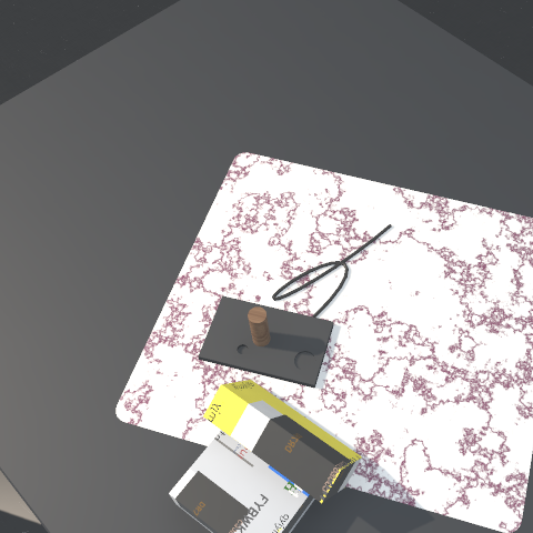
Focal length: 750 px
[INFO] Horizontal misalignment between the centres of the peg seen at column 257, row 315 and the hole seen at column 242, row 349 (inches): 1.0 in
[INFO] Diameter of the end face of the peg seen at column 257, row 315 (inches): 0.8 in
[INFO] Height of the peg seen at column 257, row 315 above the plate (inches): 2.3 in
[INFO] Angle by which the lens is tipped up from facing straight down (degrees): 33 deg
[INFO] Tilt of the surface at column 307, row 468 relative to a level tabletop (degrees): 33 deg
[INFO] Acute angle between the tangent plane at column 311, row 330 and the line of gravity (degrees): 90 deg
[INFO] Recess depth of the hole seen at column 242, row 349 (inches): 0.2 in
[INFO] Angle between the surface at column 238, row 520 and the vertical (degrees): 90 deg
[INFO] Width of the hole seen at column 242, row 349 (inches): 0.5 in
